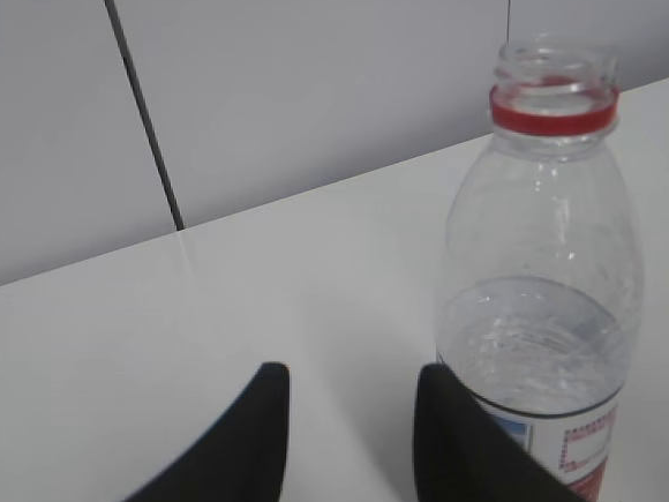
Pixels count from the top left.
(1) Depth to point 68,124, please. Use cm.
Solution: roughly 45.0 cm
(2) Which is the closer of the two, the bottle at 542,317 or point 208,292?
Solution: the bottle at 542,317
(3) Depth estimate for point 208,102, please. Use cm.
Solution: roughly 49.0 cm
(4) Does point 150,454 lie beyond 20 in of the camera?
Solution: nope
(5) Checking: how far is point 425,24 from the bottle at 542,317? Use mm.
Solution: roughly 455 mm
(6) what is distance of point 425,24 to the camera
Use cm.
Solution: roughly 54.5 cm
